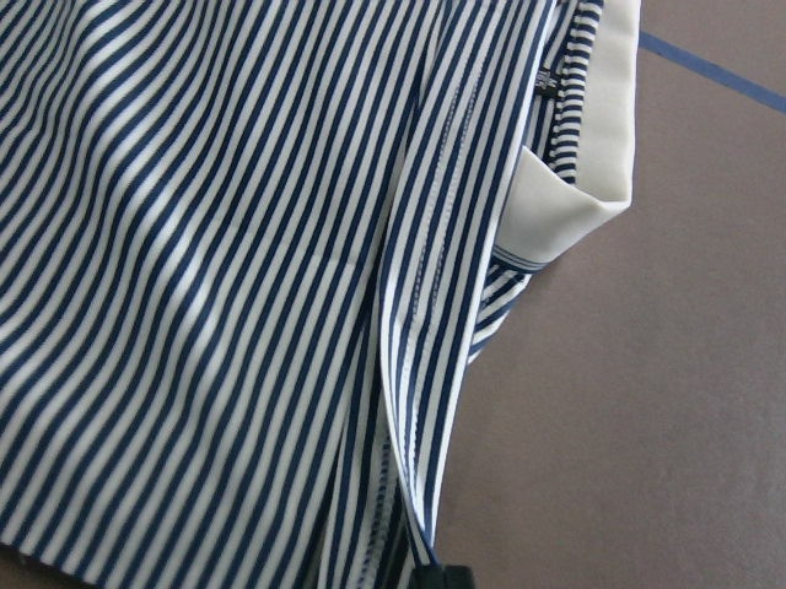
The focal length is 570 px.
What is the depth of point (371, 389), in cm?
18.4
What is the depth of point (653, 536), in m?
0.19
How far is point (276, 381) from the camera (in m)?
0.18
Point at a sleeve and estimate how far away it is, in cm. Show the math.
Pixel: (571, 184)
Edge pixels: (514, 171), (630, 200)
Size in the image = sqrt((630 - 514)**2 + (200 - 171)**2) = 120 px
Actual size ~ 4.4 cm
Depth = focal length * actual size / size in the image = 570 * 4.4 / 120 = 20.9 cm
